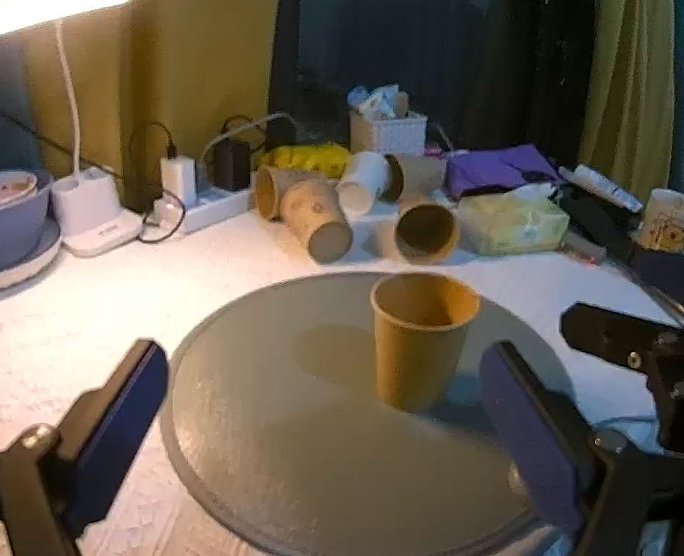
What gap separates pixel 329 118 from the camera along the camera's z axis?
81.9 centimetres

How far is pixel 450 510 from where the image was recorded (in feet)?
0.76

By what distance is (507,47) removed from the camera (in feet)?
3.69

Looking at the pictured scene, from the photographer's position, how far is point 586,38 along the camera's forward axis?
3.160 ft

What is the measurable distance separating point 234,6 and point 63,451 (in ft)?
1.93

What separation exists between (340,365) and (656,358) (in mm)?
256

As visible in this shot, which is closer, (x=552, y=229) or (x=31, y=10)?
(x=31, y=10)

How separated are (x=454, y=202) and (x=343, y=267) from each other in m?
0.27

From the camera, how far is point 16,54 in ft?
1.21

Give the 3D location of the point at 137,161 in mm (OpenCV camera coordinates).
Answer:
(-275, -152, 540)

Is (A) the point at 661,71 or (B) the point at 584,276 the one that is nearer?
(B) the point at 584,276

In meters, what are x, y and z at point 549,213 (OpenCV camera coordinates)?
(0.258, -0.075, 0.509)

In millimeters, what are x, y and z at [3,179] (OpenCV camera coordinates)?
(-420, -111, 429)

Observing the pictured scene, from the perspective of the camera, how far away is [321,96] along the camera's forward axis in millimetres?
786

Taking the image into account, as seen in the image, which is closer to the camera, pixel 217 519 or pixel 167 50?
pixel 217 519

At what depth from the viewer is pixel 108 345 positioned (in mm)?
339

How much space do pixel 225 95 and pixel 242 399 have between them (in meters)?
0.44

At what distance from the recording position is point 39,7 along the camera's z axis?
27.1cm

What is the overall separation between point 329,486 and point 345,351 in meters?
0.13

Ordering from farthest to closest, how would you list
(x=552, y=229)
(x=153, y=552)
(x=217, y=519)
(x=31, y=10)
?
1. (x=552, y=229)
2. (x=31, y=10)
3. (x=217, y=519)
4. (x=153, y=552)

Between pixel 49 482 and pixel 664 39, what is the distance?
1405 mm

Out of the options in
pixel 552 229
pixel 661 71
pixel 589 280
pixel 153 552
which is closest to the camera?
pixel 153 552

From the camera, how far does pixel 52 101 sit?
422 millimetres
